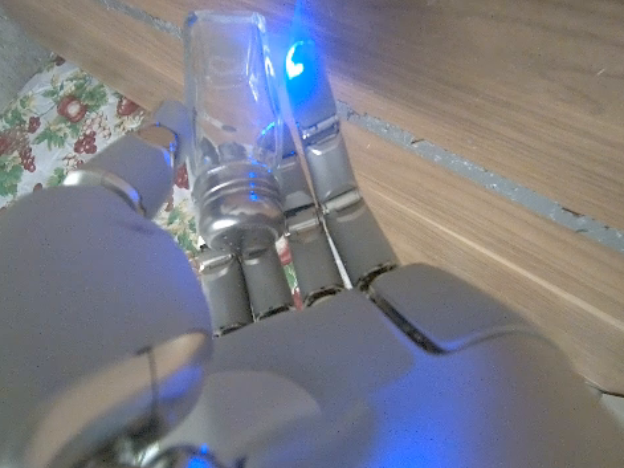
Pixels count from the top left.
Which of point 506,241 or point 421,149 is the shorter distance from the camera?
point 421,149
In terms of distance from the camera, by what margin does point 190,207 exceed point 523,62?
~14.3in
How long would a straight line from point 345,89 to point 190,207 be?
~15.4in
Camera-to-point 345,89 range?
~10.0in
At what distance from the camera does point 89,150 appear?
~23.3in
